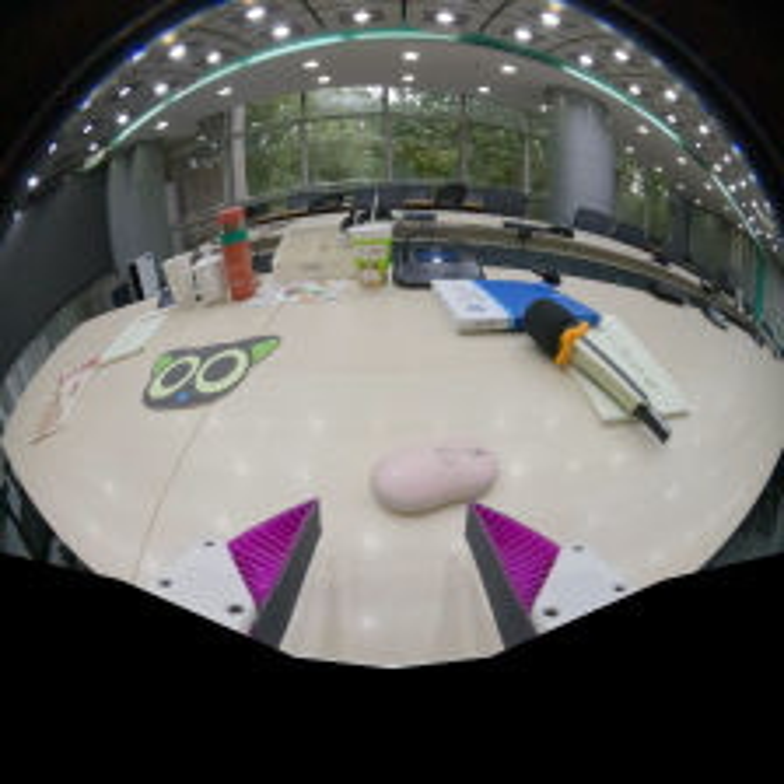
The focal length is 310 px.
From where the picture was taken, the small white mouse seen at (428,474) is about 22.5 cm away.
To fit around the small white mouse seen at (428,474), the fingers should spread 4.7 cm.
